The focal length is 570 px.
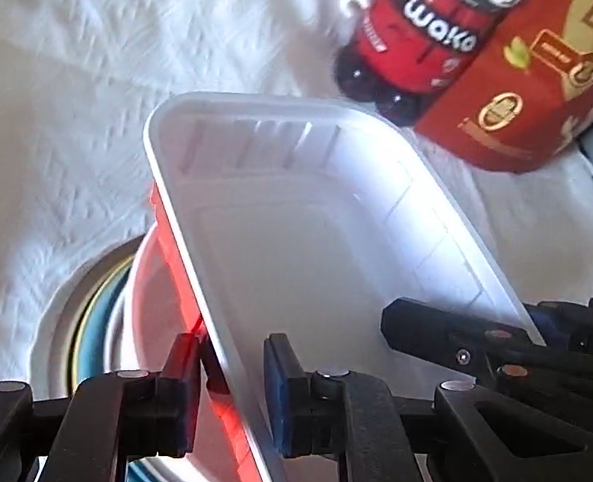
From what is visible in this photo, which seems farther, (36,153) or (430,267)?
(36,153)

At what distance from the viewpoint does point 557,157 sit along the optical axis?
2.024ft

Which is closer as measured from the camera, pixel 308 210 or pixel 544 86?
pixel 308 210

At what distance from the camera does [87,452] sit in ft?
0.24

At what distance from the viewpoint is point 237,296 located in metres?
0.19

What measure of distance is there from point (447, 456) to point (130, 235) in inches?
11.28

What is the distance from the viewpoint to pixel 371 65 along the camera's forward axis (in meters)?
0.47

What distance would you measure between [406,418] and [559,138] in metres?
0.51

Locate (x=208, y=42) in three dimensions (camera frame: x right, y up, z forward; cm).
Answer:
(-6.6, 15.4, 42.0)

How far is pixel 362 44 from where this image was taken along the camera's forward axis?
0.47m

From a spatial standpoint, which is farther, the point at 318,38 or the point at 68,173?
the point at 318,38

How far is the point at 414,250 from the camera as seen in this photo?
218mm

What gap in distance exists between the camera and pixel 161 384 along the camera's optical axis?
0.346 ft

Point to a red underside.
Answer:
[179,271]

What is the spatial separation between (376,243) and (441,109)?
0.32 meters

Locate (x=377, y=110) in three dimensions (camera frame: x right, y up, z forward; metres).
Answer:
(0.077, 0.121, 0.521)

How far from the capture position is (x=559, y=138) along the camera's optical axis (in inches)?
20.45

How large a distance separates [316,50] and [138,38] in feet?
0.55
